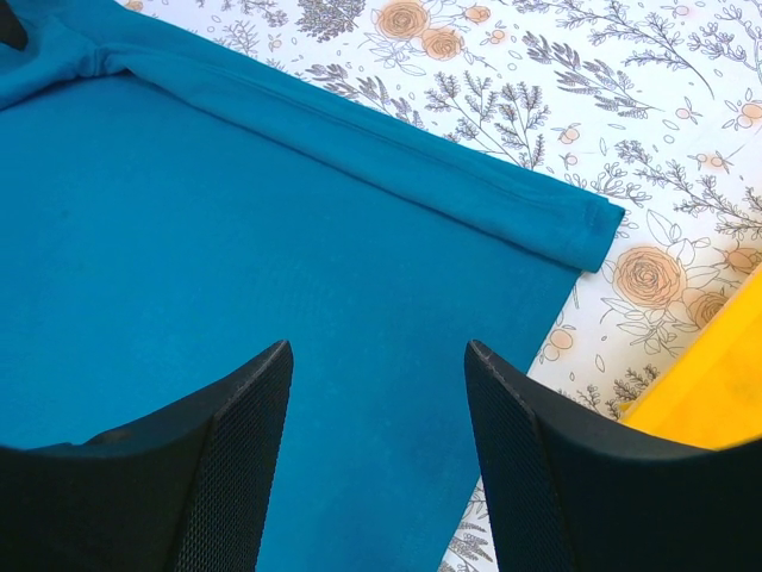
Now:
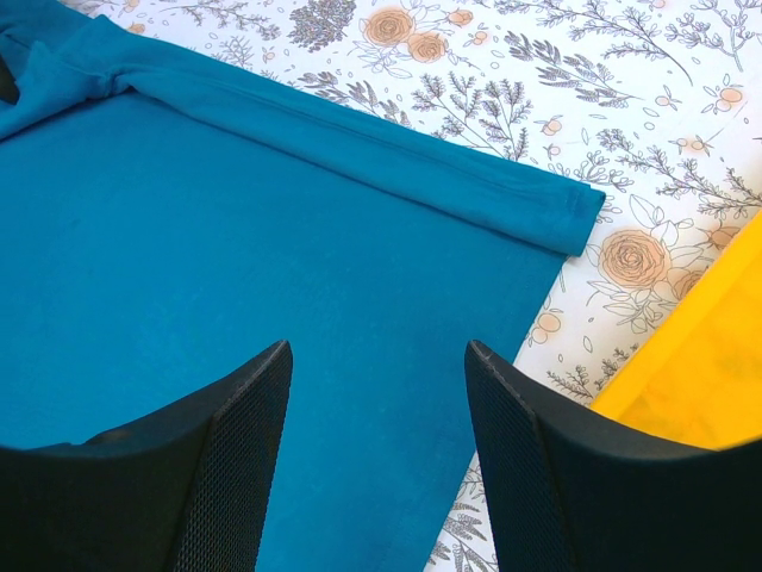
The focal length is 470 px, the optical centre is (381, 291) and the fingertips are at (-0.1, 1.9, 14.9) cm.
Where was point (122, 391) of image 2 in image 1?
[116, 394]
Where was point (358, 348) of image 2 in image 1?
[364, 357]
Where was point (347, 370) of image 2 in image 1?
[351, 379]
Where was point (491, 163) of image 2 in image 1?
[506, 171]
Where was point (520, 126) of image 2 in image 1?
[537, 133]
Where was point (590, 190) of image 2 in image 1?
[609, 205]
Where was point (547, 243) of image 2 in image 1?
[562, 257]
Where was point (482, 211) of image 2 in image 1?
[496, 220]
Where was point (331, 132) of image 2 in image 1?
[341, 130]
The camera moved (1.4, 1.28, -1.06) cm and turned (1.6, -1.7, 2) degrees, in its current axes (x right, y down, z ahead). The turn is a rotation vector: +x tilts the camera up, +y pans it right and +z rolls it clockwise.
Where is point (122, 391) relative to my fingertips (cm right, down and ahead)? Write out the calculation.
In image 1: (116, 394)
Lens distortion: small
Corrected for the turn = (116, 394) rotated by (-1.6, 1.7, -2) degrees = (136, 415)
Shift in y = 415 - 391 = 24 px
Pixels from centre = 415 - 291 = 124 px
Depth = (focal length * move down - pixels from centre * move ahead) / shift = (470 * 1.28 - 124 * (-1.06)) / 24 = (601.6 - (-131.44)) / 24 = 733.04 / 24 = 30.5 cm
Right of the camera ≈ -17.1 cm
Down from the camera ≈ 6.6 cm
From the fingertips = (right, down, depth) - fingertips = (-17.1, 6.6, 30.5) - (-0.1, 1.9, 14.9) = (-17.0, 4.7, 15.6) cm
Between the fingers? no
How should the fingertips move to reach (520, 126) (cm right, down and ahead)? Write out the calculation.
In image 1: (537, 133)
Lens distortion: small
Corrected for the turn = (537, 133) rotated by (-1.6, 1.7, -2) degrees = (546, 140)
Shift in x = 546 - 520 = 26 px
Pixels from centre = 546 - 381 = 165 px
Depth = (focal length * move right - pixels from centre * move ahead) / shift = (470 * 1.4 - 165 * (-1.06)) / 26 = (658 - (-174.9)) / 26 = 832.9 / 26 = 32.0 cm
Right of the camera ≈ 9.6 cm
Down from the camera ≈ -11.3 cm
From the fingertips = (right, down, depth) - fingertips = (9.6, -11.3, 32.0) - (-0.1, 1.9, 14.9) = (9.7, -13.2, 17.1) cm
Between the fingers? no
